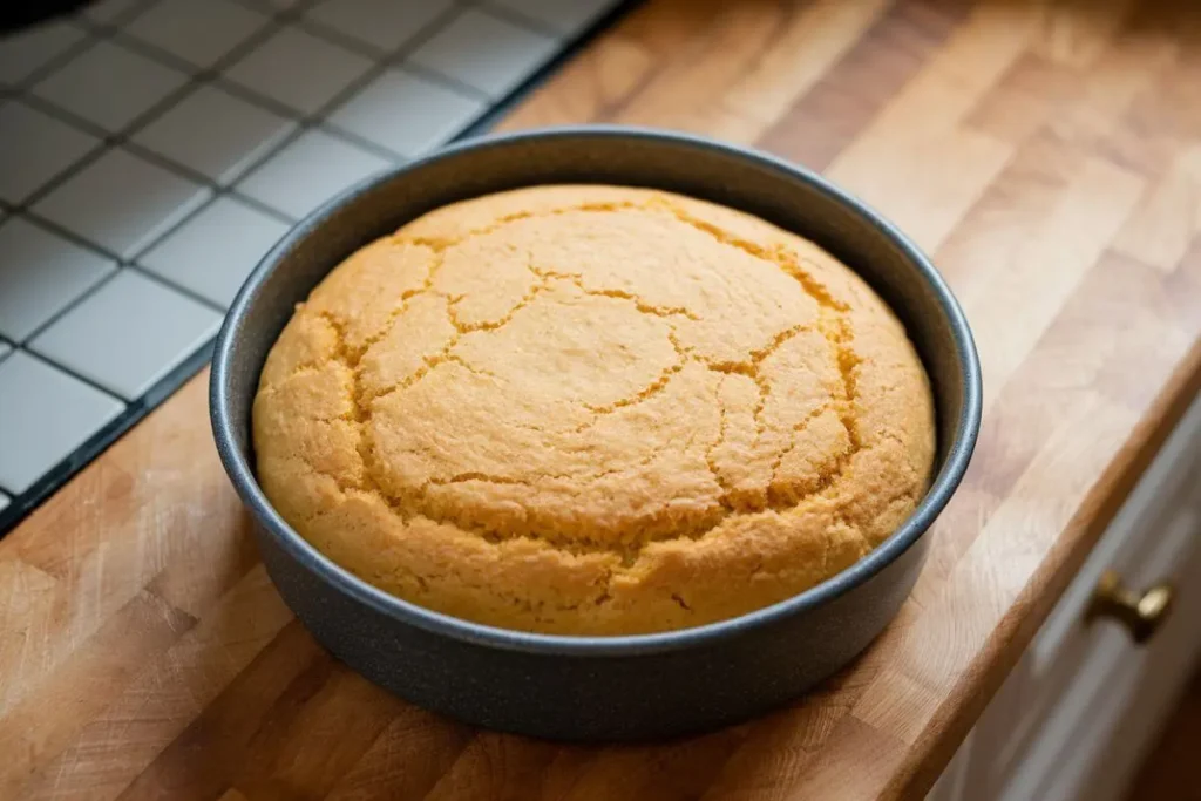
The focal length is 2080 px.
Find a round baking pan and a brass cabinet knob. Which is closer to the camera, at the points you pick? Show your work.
Round baking pan: pixel (643, 660), depth ≈ 56.8 cm
Brass cabinet knob: pixel (1131, 605), depth ≈ 77.7 cm
Comparison: 56.8 < 77.7
Closer to the camera: round baking pan
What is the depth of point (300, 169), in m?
0.814
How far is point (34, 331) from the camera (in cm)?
74.6
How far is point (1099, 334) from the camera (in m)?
0.738
